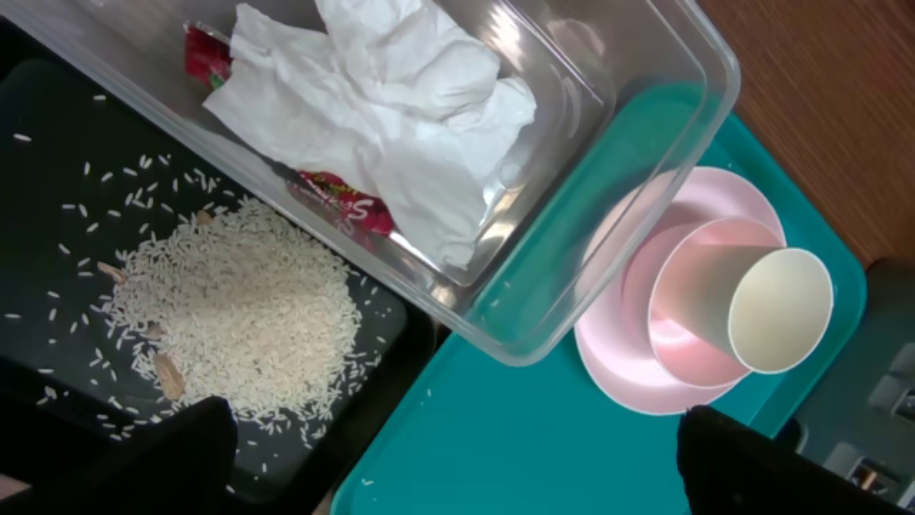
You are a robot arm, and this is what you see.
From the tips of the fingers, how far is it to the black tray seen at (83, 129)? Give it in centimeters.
26.2 cm
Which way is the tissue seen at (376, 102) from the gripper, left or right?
left
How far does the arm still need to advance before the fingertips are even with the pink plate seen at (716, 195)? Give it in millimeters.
258 mm
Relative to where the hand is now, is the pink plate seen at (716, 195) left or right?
right
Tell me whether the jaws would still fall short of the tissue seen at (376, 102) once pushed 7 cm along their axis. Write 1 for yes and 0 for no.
1
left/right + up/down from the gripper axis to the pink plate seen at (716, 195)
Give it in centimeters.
right by 19.1 cm, then down by 3.6 cm
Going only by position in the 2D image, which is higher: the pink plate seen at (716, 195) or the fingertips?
the pink plate seen at (716, 195)
